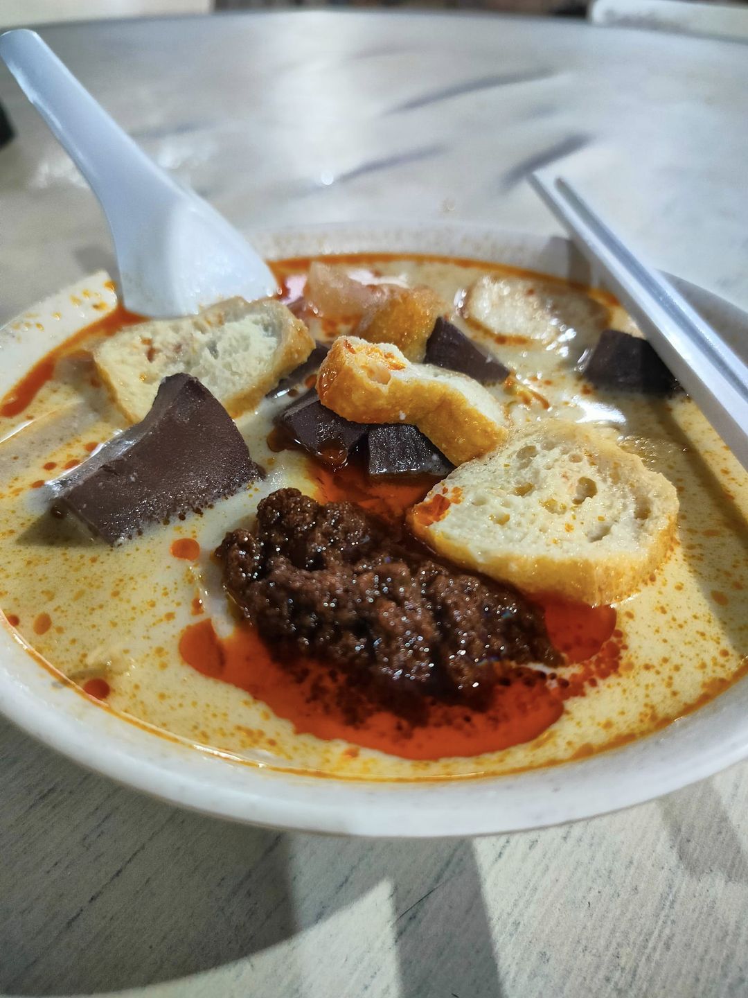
Grasp planning: width of the sliced tofu puff at (x=555, y=516)? Report lengths in centimetres. Return JSON. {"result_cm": 3.1}
Camera-to-dark brown blood cube at (x=161, y=464) range? Report lengths in centimetres. Return JSON. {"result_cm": 16.5}
Estimate the distance between the camera and the sliced tofu puff at (x=555, y=516). Report lengths in centimetres. Return JSON. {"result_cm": 16.4}
How much length does the sliced tofu puff at (x=555, y=516) have? Report lengths in centimetres. Return JSON. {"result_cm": 4.7}
